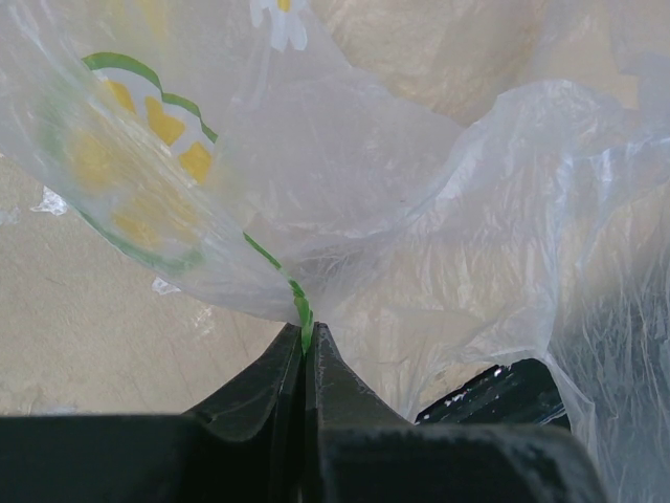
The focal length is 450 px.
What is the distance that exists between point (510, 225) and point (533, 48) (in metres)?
0.098

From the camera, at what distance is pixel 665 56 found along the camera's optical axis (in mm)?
262

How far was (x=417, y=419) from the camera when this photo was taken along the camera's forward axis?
1.025 ft

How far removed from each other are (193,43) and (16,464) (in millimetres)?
218

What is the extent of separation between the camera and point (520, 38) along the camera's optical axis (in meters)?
0.238

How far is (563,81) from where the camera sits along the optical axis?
0.252 metres

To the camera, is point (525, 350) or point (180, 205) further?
point (525, 350)

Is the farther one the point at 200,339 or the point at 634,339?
the point at 634,339

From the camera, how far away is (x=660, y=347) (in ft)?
1.043

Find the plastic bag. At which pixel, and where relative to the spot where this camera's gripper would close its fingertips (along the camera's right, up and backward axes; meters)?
[404, 157], offset (0.047, 0.077, -0.099)

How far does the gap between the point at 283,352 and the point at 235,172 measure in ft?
0.470

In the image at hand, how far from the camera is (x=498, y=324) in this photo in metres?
0.295

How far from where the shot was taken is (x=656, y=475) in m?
0.339

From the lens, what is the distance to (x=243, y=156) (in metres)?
0.230

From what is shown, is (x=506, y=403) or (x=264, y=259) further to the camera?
(x=506, y=403)

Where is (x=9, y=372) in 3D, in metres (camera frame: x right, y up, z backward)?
(-0.182, -0.068, -0.247)

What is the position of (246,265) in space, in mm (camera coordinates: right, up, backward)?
(-46, -7, -235)

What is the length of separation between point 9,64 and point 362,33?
0.536 ft
